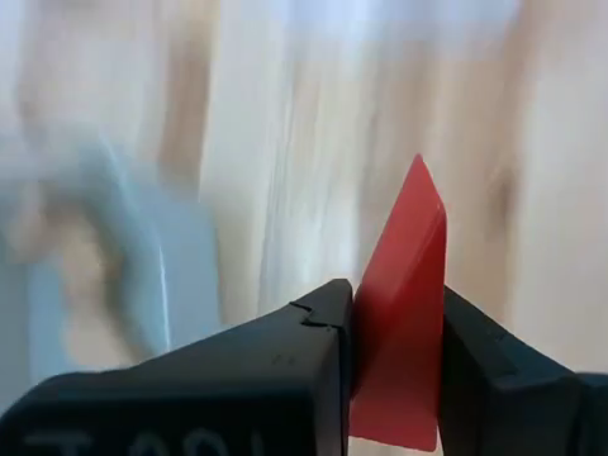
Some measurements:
how far away is the red block at (399, 304) from the camera in this shot
Report lengths in mm. About 79mm from the camera.
In this picture, how far from the camera is the spot at pixel (280, 234)? Report lengths in mm. 225mm, roughly.
Is it more than 100mm from the camera to the spot at pixel (278, 139)? Yes
Depth of the spot at pixel (91, 99) from the viewer? Report lengths in mm. About 266mm from the camera.
